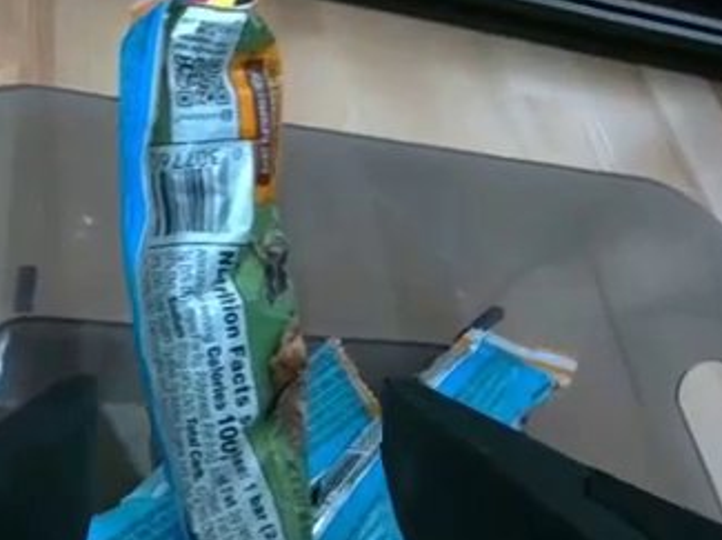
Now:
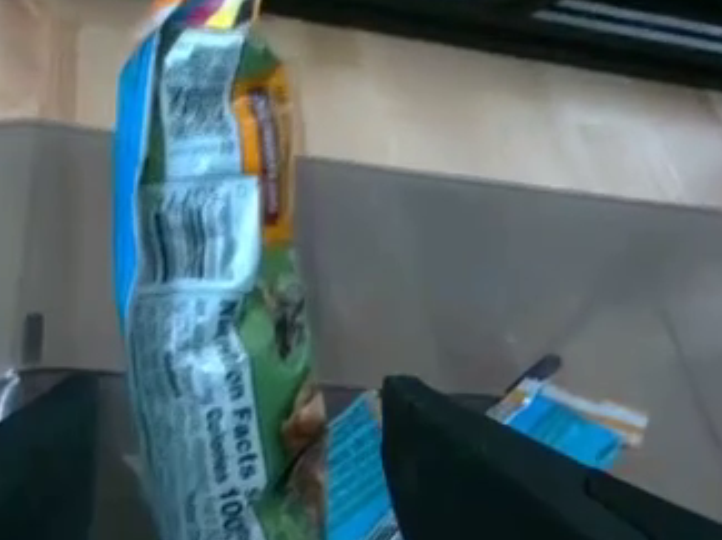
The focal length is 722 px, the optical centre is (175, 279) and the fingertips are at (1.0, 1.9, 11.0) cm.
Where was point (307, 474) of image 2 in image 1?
[290, 405]
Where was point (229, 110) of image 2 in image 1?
[228, 80]
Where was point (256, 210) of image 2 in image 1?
[250, 171]
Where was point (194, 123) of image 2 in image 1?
[197, 92]
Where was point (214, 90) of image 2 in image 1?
[215, 62]
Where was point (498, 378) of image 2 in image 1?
[448, 329]
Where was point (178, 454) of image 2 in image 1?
[181, 386]
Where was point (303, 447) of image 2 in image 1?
[287, 381]
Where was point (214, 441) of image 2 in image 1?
[214, 373]
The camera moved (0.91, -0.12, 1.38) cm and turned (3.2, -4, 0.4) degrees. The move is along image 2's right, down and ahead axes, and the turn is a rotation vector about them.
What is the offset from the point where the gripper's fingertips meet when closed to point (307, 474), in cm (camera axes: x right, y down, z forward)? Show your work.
Match in image 1: (290, 405)
Lens distortion: small
Without the rotation = (290, 405) rotated by (-3.2, 4, -0.4) degrees = (345, 448)
Parallax in x = 345 - 307 = 38 px
Pixels from centre = 345 - 175 = 170 px
Depth = (focal length * move right - pixels from centre * move ahead) / parallax = (722 * 0.91 - 170 * 1.38) / 38 = (657.02 - 234.6) / 38 = 422.42 / 38 = 11.1 cm
Right of the camera = (x - centre x) * depth / focal length = (307 - 175) * 11.1 / 722 = 2.0 cm
Down from the camera = (y - centre y) * depth / focal length = (474 - 279) * 11.1 / 722 = 3.0 cm
Offset = (right, down, depth) - fingertips = (2.0, 3.0, 11.1) - (1.0, 1.9, 11.0) = (1.0, 1.1, 0.1) cm
Between the fingers? maybe
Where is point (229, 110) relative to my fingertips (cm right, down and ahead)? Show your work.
Match in image 1: (228, 80)
Lens distortion: small
Without the rotation = (228, 80) rotated by (-3.2, 4, -0.4) degrees = (277, 121)
Parallax in x = 277 - 229 = 48 px
Pixels from centre = 277 - 175 = 102 px
Depth = (focal length * move right - pixels from centre * move ahead) / parallax = (722 * 0.91 - 102 * 1.38) / 48 = (657.02 - 140.76) / 48 = 516.26 / 48 = 10.8 cm
Right of the camera = (x - centre x) * depth / focal length = (229 - 175) * 10.8 / 722 = 0.8 cm
Down from the camera = (y - centre y) * depth / focal length = (110 - 279) * 10.8 / 722 = -2.5 cm
Offset = (right, down, depth) - fingertips = (0.8, -2.5, 10.8) - (1.0, 1.9, 11.0) = (-0.2, -4.4, -0.2) cm
Between the fingers? no
